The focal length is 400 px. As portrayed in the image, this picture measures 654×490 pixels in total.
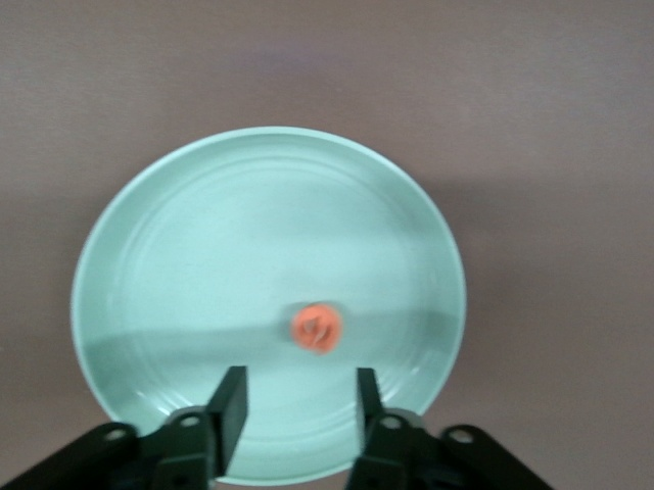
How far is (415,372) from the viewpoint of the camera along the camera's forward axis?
231mm

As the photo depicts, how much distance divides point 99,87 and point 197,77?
0.152 feet

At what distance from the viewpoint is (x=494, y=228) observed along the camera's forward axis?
23.3cm

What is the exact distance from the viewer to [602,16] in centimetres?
21.1

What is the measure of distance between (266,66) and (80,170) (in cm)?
10.6

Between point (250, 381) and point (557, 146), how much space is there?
0.733ft

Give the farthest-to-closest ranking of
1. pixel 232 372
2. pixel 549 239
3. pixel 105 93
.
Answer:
pixel 549 239, pixel 105 93, pixel 232 372

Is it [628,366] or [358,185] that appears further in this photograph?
[628,366]

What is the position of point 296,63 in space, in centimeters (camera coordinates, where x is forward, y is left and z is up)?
(19.7, 1.6, 9.2)

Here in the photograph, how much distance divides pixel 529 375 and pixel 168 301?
23.2 centimetres

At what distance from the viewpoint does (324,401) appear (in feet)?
0.784

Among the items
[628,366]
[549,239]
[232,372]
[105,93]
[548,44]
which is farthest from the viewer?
[628,366]

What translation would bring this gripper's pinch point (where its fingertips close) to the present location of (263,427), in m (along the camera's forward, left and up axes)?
(0.071, 0.029, -0.048)

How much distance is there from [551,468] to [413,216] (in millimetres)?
224

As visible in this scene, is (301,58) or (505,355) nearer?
(301,58)

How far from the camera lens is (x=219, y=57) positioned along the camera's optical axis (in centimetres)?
19.2

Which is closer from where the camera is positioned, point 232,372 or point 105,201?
point 232,372

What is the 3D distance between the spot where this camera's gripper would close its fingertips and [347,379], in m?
0.080

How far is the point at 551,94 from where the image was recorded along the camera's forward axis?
0.218 metres

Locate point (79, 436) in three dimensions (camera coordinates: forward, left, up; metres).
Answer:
(0.230, 0.147, -0.112)

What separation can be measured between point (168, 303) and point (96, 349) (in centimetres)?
4.0

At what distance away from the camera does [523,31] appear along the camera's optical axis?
20.8 centimetres

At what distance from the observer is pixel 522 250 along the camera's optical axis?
239mm

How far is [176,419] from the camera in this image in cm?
11.8

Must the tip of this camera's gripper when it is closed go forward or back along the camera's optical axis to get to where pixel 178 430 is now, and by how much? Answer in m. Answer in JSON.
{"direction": "back", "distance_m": 0.051}

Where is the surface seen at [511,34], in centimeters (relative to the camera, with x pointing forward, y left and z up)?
(20.7, -9.6, 11.3)

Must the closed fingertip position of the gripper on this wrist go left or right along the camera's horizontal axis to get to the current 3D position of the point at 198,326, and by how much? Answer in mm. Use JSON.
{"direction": "left", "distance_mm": 61}
